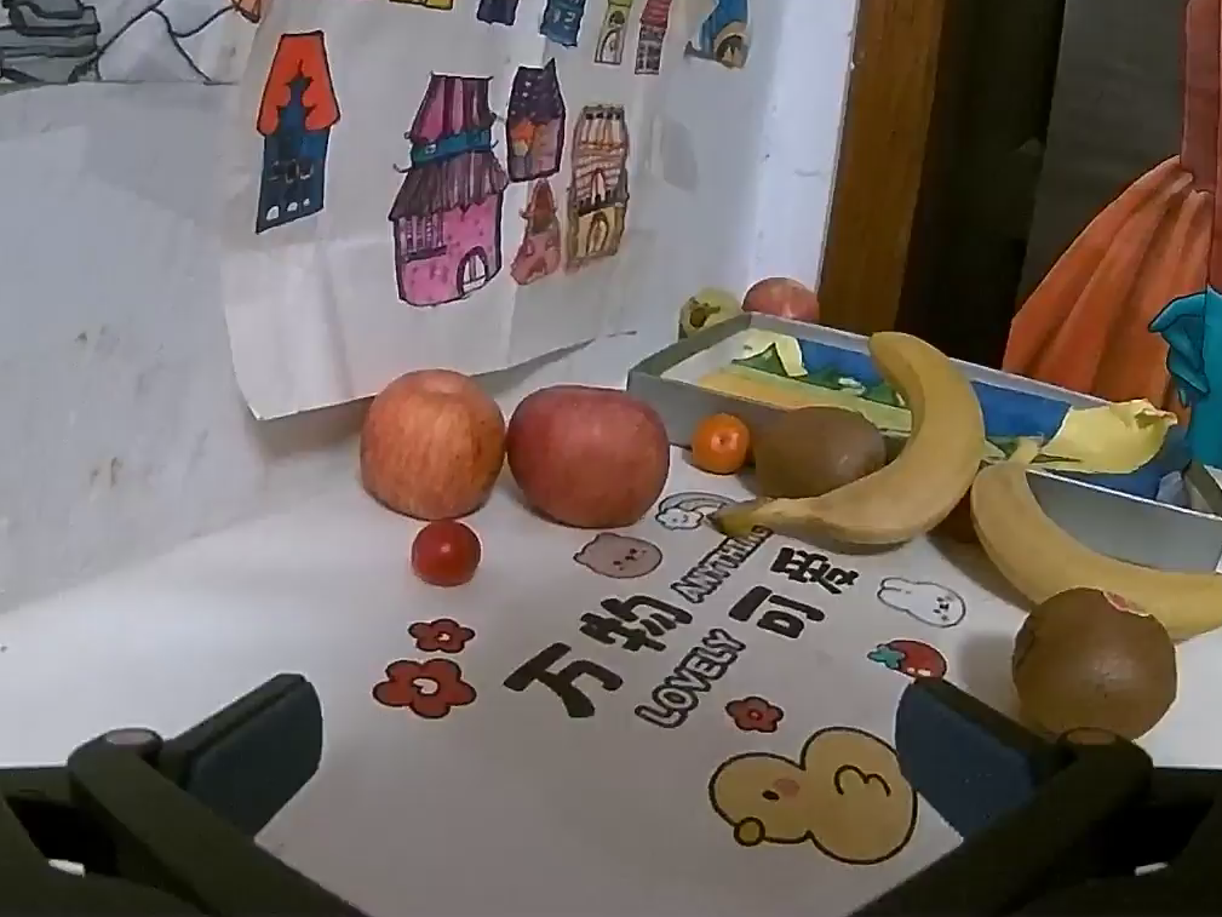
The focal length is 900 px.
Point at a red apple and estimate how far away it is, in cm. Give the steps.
Location: (435, 431)
Edge pixels: (360, 445), (503, 445)
Apparent span = 503 - 360 = 143 px
Real span ≈ 5.9 cm
Depth = focal length · real span / apparent span = 900 · 5.9 / 143 = 37.1 cm
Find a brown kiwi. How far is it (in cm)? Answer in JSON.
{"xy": [1088, 655], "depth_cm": 26.1}
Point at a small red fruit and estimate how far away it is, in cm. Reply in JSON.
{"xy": [442, 546], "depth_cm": 32.0}
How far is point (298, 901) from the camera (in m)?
0.064
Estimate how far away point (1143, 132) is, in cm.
77.8
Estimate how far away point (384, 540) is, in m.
0.351
